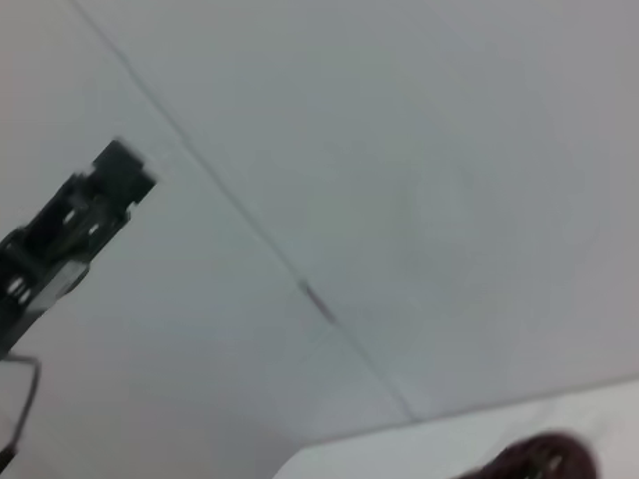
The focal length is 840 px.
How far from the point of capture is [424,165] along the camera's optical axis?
0.55m

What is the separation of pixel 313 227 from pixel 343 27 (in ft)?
0.55

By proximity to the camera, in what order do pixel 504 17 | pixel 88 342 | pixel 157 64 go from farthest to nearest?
pixel 88 342 > pixel 157 64 > pixel 504 17

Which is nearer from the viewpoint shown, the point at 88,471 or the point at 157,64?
the point at 157,64

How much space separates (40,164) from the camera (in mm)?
743

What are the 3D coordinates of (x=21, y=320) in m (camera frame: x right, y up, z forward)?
(-0.134, -0.036, 0.382)

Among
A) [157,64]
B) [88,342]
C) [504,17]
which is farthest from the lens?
[88,342]

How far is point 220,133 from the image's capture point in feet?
2.03

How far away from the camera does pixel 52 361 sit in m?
0.92

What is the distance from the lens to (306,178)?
23.75 inches

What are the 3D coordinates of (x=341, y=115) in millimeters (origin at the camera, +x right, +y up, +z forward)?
(14, 82, 556)

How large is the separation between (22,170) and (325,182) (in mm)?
317

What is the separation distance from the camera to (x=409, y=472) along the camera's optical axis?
672 mm

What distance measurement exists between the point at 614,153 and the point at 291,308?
31.0 centimetres

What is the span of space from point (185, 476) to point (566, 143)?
0.62 m

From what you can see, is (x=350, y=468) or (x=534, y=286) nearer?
(x=534, y=286)

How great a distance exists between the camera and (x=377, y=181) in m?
0.57

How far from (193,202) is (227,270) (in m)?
0.07

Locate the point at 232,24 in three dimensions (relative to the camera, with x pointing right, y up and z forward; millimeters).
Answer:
(-58, 144, 556)

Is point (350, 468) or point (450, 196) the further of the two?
point (350, 468)

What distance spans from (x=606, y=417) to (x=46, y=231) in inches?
14.92

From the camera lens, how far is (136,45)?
0.61 metres

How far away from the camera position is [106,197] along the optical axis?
1.249 feet
